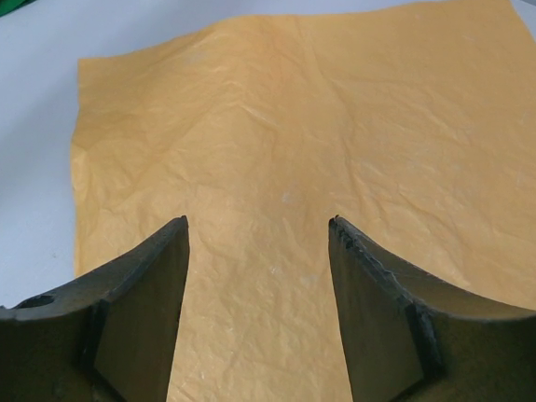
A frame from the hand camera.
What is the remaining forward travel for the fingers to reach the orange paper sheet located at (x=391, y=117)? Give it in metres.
0.231 m
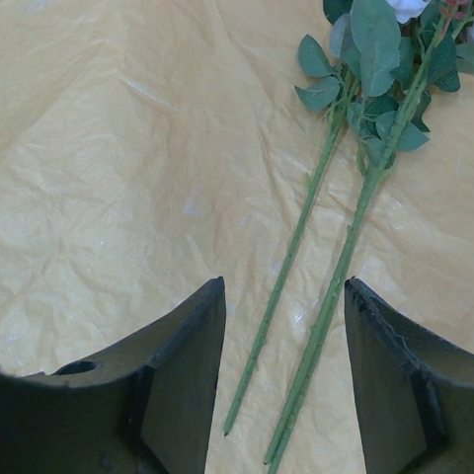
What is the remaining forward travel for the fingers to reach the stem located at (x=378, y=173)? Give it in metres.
0.145 m
